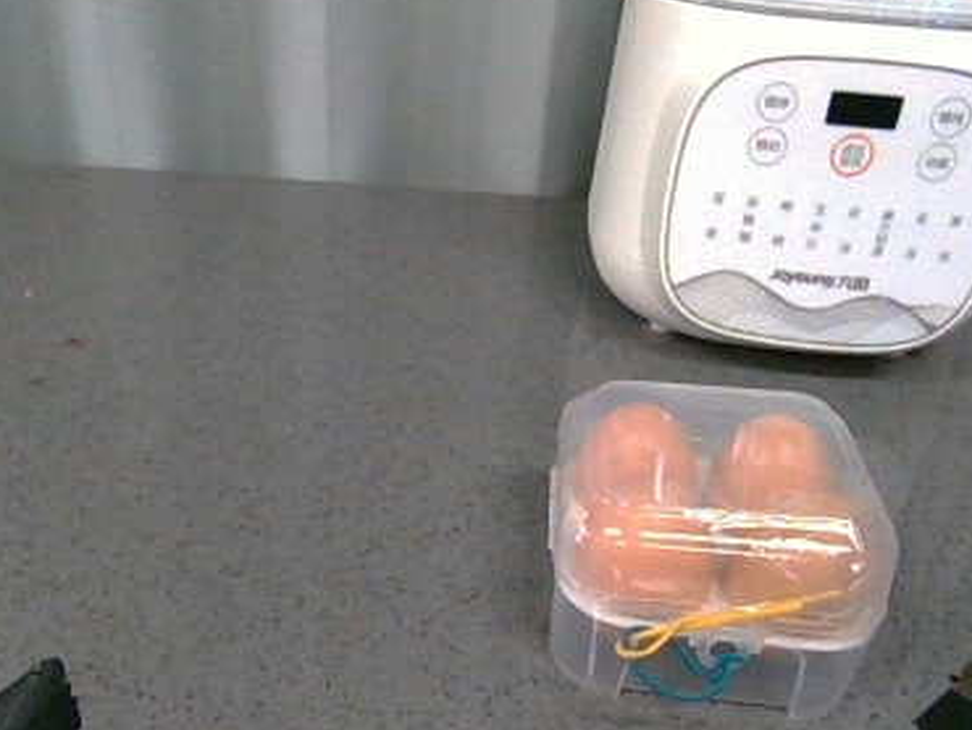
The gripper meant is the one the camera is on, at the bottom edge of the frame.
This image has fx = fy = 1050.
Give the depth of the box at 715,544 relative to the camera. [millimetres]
Depth: 305 mm.
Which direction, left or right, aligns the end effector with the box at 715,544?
Right, judging by the image.
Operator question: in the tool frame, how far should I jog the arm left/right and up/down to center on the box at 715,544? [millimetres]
You'd move 81 mm right and 99 mm down.
